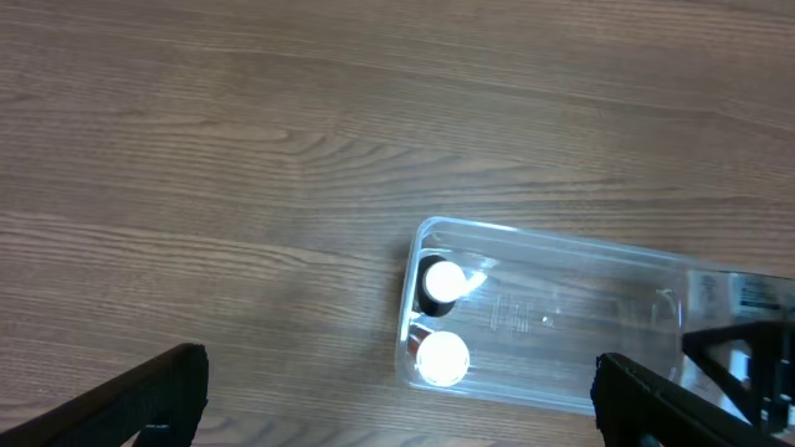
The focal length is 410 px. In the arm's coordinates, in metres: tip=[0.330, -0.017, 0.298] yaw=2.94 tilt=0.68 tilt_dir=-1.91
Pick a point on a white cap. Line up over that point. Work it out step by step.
White cap: at (442, 353)
Where the gripper would land: (359, 326)
Gap right in the image: about 0.049 m
Gap up in the image: about -0.012 m
Image right, in the arm's axes = (cos(yaw), sin(yaw)) = (cos(2.94), sin(2.94)) = (-0.980, 0.200)
Image up, in the arm's axes = (-sin(yaw), cos(yaw)) = (-0.200, -0.980)
Move = gap right * image right + gap up * image up = 0.049 * (-0.980, 0.200) + (-0.012) * (-0.200, -0.980) = (-0.046, 0.022) m
New position = tip + move = (0.330, -0.017) + (-0.046, 0.022) = (0.284, 0.005) m
Distance to move = sqrt((-0.046)^2 + 0.022^2) = 0.051 m
Lined up already (within 0.02 m)? 0.051 >= 0.02, so no
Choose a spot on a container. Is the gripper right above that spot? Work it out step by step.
Container: at (569, 298)
Where the gripper would land: (359, 326)
Gap right in the image: about 0.216 m
Gap up in the image: about 0.030 m
Image right, in the arm's axes = (cos(yaw), sin(yaw)) = (cos(2.94), sin(2.94)) = (-0.980, 0.200)
Image up, in the arm's axes = (-sin(yaw), cos(yaw)) = (-0.200, -0.980)
Move = gap right * image right + gap up * image up = 0.216 * (-0.980, 0.200) + 0.030 * (-0.200, -0.980) = (-0.218, 0.014) m
New position = tip + move = (0.330, -0.017) + (-0.218, 0.014) = (0.112, -0.003) m
Distance to move = sqrt((-0.218)^2 + 0.014^2) = 0.218 m
Lined up (within 0.02 m)? 0.218 >= 0.02, so no
